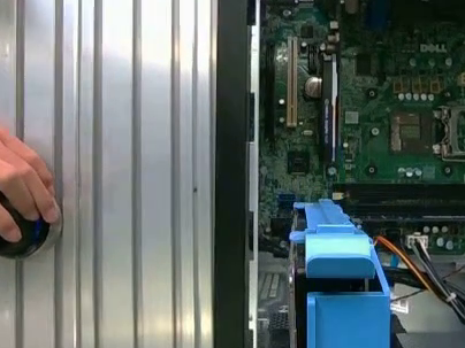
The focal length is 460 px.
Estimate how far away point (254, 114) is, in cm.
29.6
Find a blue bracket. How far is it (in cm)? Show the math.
Pixel: (348, 323)
Edges: (308, 304), (389, 295)
Apparent size = √((389 − 308)² + (304 − 295)²) = 81 px
Physical size ≈ 2.0 cm
Depth = focal length × physical size / apparent size = 460 × 2.0 / 81 = 11.4 cm
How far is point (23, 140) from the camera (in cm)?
46.6
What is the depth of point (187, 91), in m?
0.465
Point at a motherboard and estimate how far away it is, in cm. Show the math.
Pixel: (385, 122)
Edges: (374, 233), (389, 26)
Apparent size = √((389 − 374)² + (233 − 26)²) = 208 px
Physical size ≈ 20.4 cm
Depth = focal length × physical size / apparent size = 460 × 20.4 / 208 = 45.1 cm
